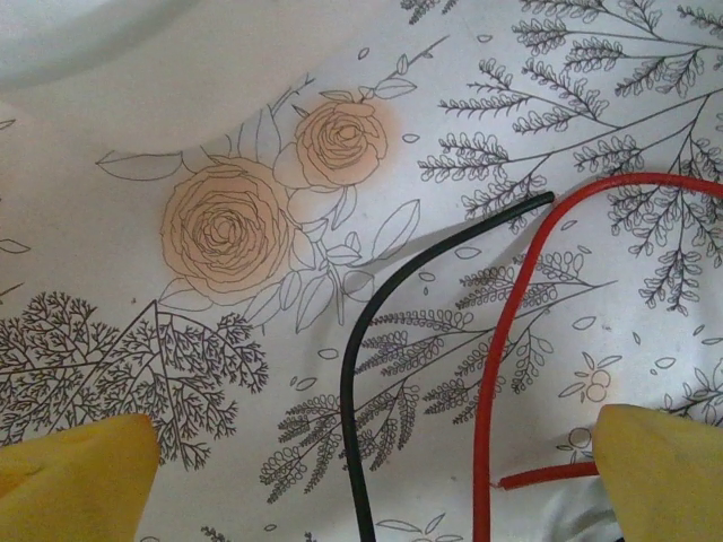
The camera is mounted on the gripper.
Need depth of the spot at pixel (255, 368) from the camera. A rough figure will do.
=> Estimated at 12 cm.
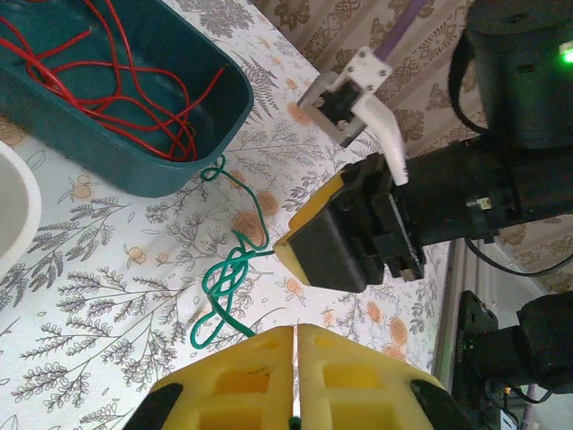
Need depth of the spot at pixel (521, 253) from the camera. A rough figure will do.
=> Estimated at 66 cm.
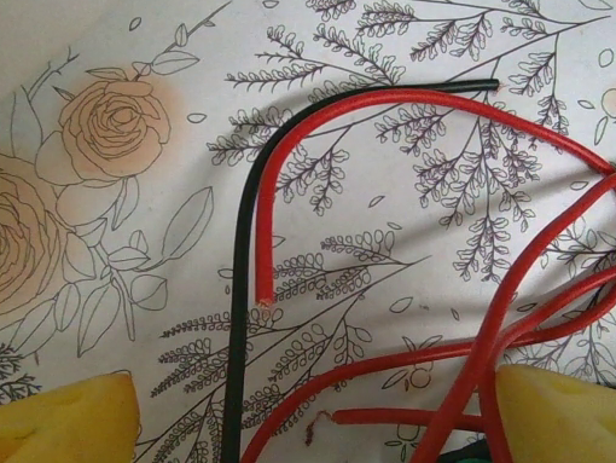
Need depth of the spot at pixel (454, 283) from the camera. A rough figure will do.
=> Estimated at 12 cm.
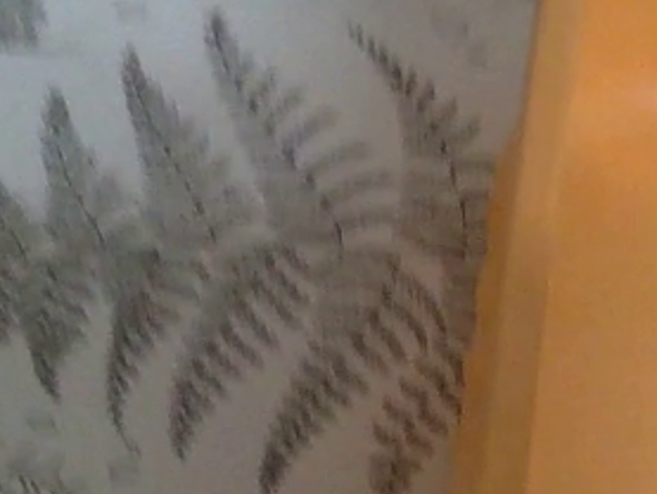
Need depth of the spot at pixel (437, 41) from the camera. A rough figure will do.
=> Estimated at 21 cm.
